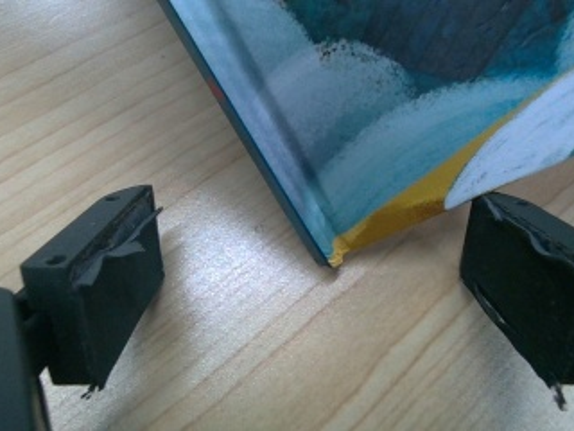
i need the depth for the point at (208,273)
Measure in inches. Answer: ~4.0 inches
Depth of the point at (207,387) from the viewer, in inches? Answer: ~3.5 inches
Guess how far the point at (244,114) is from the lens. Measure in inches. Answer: ~4.0 inches
